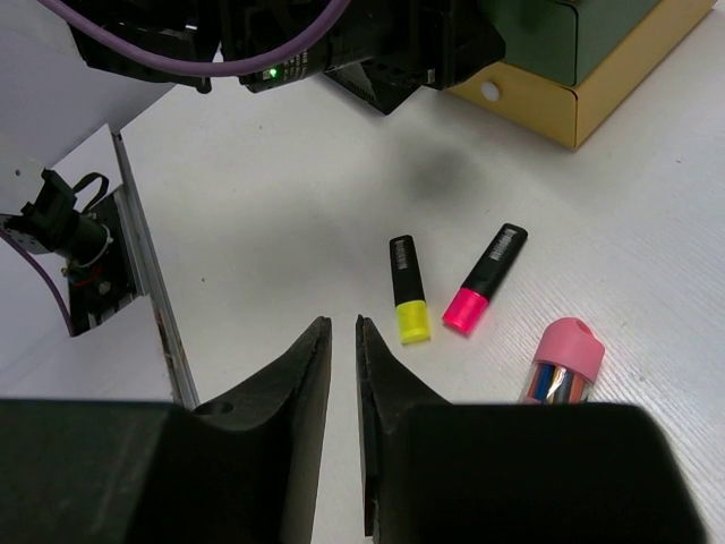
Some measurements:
the spot at <387, 281> to the spot at <505, 88> dist (meters) ... 0.212
measured distance the spot at <625, 26> to the spot at <424, 427> (meters) ... 0.423
direct distance the spot at <457, 197>–the spot at <143, 371> (meters) ... 0.386
camera-to-spot at <532, 296> distance (meters) ... 0.366
the spot at <387, 281> distance from lens (meters) ... 0.425
farther from viewpoint the spot at <505, 88> vs the spot at <424, 427> ... spot at <505, 88>
depth of the spot at <625, 26> (meters) ... 0.342
